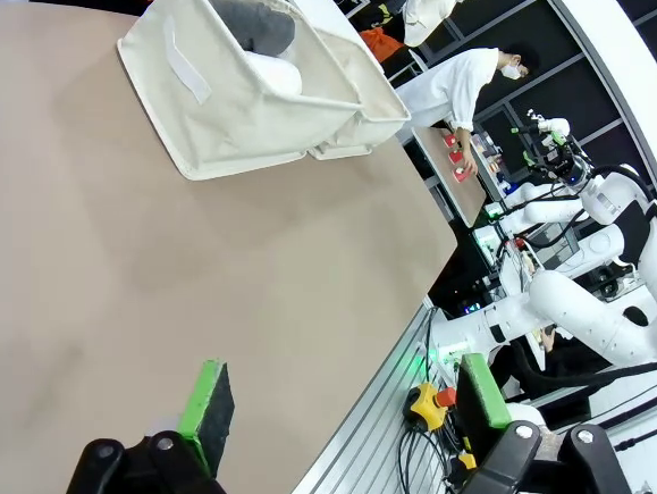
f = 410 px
Please report the distance between the lens and the baskets at pixel column 232, row 94. -> 37cm
Please report the distance between the lens and point column 506, row 491. -> 7cm
Please report the distance between the lens and point column 550, row 278. -> 89cm
Please report the distance between the lens and point column 291, row 302. -> 46cm
Please report the distance between the lens and point column 630, row 15. -> 271cm
Please report the distance between the lens and point column 567, row 43. -> 338cm
what is distance of point column 219, row 51 to the camera -> 36cm
Judging from the image, how far is point column 219, row 51 from the baskets at pixel column 232, row 94? -> 5cm
